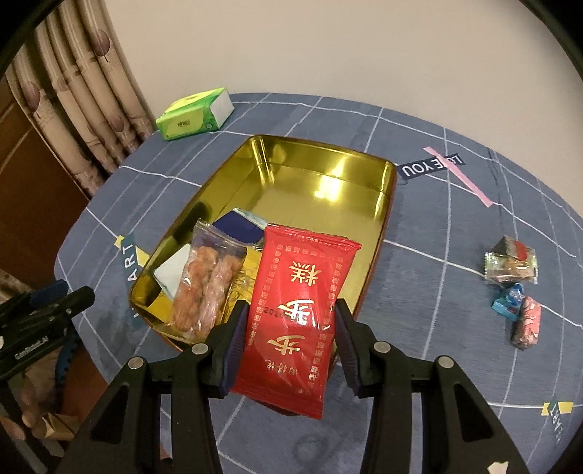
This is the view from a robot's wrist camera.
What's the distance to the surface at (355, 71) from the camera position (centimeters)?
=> 31.0
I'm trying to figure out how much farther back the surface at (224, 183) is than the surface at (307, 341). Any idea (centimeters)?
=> 13.2
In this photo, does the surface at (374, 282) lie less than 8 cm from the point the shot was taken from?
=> No.
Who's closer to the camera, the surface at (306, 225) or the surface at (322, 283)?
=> surface at (322, 283)
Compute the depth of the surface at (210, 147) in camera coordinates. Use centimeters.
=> 33.3
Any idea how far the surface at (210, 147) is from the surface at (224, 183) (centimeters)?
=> 14.9
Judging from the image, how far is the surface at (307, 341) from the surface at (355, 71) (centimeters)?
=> 44.2
